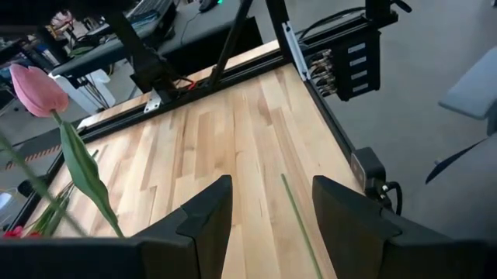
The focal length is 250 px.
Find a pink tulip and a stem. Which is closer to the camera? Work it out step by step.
Pink tulip: at (35, 88), depth ≈ 21.9 cm
Stem: at (299, 225), depth ≈ 35.2 cm
Comparison: 21.9 < 35.2
Answer: pink tulip
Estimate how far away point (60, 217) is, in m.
0.555
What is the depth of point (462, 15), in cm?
190.5
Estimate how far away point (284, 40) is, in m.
0.631
